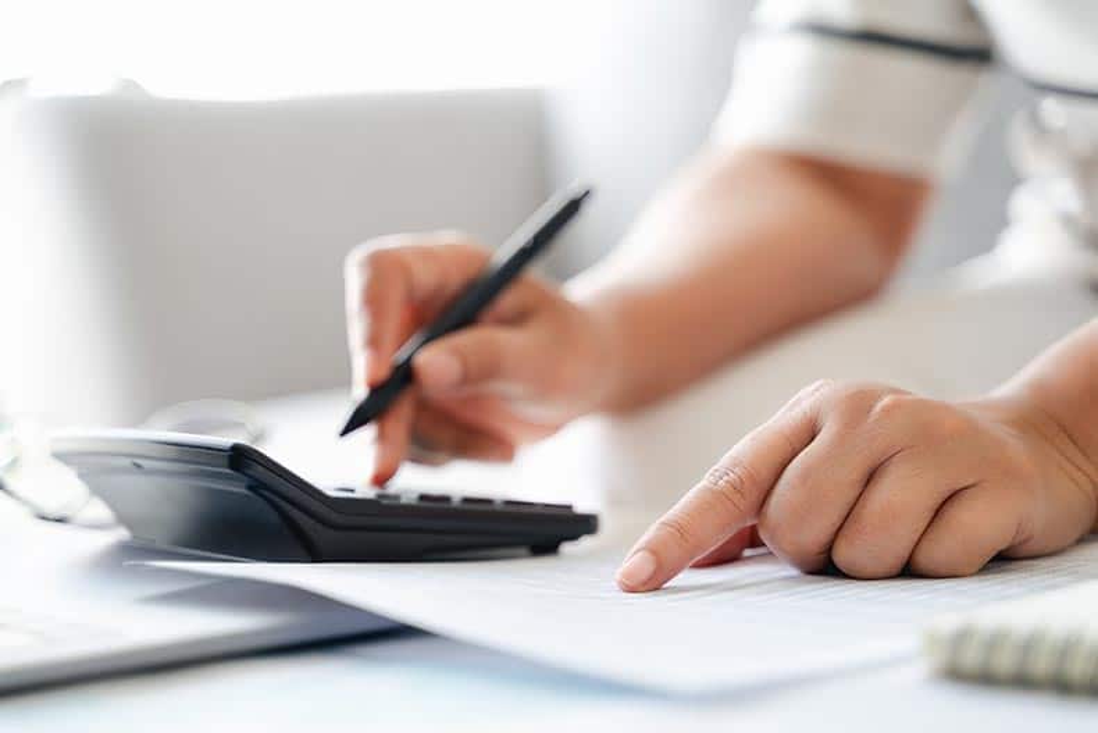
The black pen has a width of 1.0cm.
From the look of it, the black pen is 89.9cm from the camera.
The overall length of the calculator near column 293, row 509 works out to 16.2cm.
Looking through the camera, the calculator near column 293, row 509 is about 67.7cm away.
